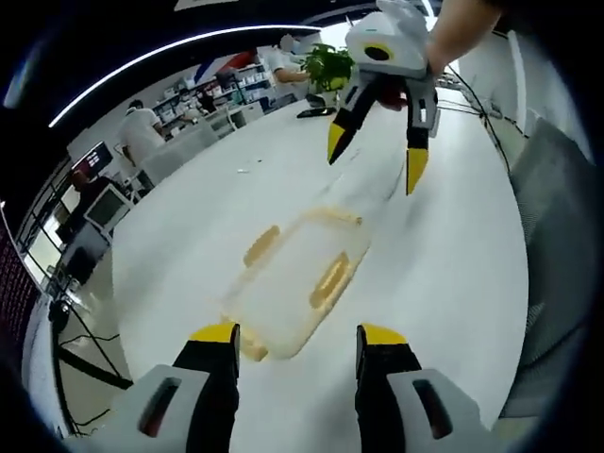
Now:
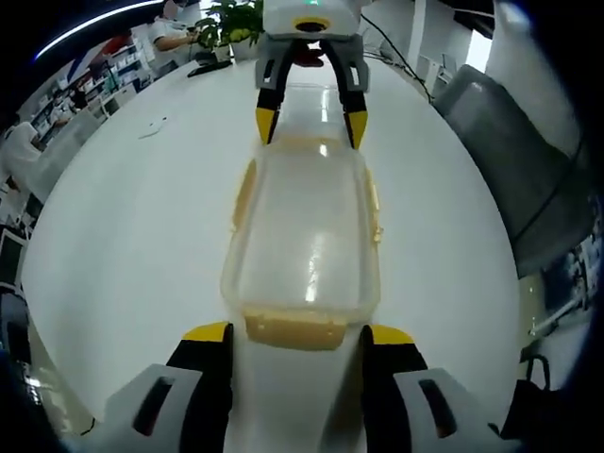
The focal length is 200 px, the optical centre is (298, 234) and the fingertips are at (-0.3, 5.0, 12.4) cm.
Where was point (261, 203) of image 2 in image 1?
[277, 255]
